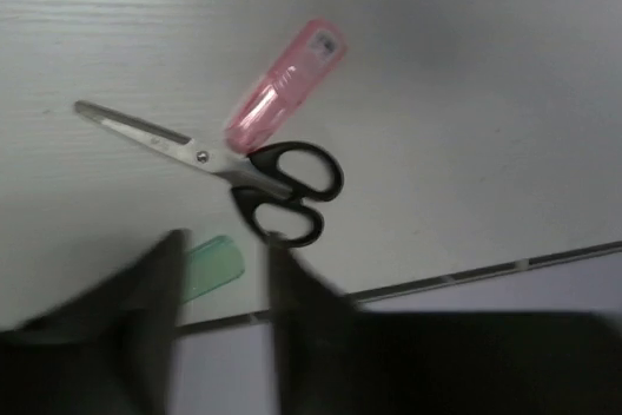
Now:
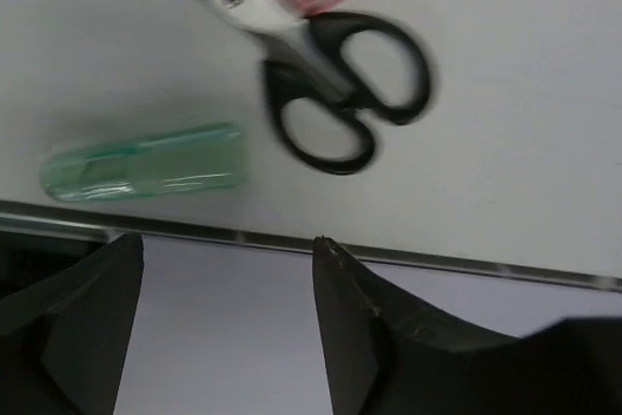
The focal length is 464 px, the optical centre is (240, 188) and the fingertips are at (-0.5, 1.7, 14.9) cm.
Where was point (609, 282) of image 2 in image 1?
[526, 263]
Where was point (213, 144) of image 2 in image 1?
[217, 251]
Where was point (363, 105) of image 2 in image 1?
[302, 196]
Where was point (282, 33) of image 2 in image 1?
[236, 169]
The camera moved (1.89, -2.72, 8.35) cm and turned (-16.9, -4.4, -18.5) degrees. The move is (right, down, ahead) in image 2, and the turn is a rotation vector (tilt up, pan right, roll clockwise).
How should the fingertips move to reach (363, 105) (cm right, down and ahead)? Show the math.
In image 1: (302, 196)
Lens distortion: small
With the camera's turn undone = (302, 196) rotated by (16.9, 4.4, 18.5) degrees = (358, 84)
Shift in y = 84 - 105 = -21 px
Pixels from centre = 84 - 188 = -104 px
Depth = (focal length * move down - pixels from centre * move ahead) / shift = (464 * (-2.72) - (-104) * 8.35) / (-21) = (-1262.08 - (-868.4)) / (-21) = -393.68 / (-21) = 18.7 cm
Right of the camera = (x - centre x) * depth / focal length = (363 - 240) * 18.7 / 464 = 5.0 cm
Down from the camera = (y - centre y) * depth / focal length = (105 - 188) * 18.7 / 464 = -3.3 cm
Offset = (right, down, depth) - fingertips = (5.0, -3.3, 18.7) - (-0.5, 1.7, 14.9) = (5.5, -5.0, 3.8) cm
Is that point where the fingertips would close? no
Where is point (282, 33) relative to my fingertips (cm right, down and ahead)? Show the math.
In image 1: (236, 169)
Lens distortion: small
With the camera's turn undone = (236, 169) rotated by (16.9, 4.4, 18.5) degrees = (302, 34)
Shift in x = 302 - 282 = 20 px
Pixels from centre = 302 - 240 = 62 px
Depth = (focal length * move right - pixels from centre * move ahead) / shift = (464 * 1.89 - 62 * 8.35) / 20 = (876.96 - 517.7) / 20 = 359.26 / 20 = 18.0 cm
Right of the camera = (x - centre x) * depth / focal length = (282 - 240) * 18.0 / 464 = 1.6 cm
Down from the camera = (y - centre y) * depth / focal length = (33 - 188) * 18.0 / 464 = -6.0 cm
Offset = (right, down, depth) - fingertips = (1.6, -6.0, 18.0) - (-0.5, 1.7, 14.9) = (2.1, -7.7, 3.1) cm
Is that point where the fingertips would close? no
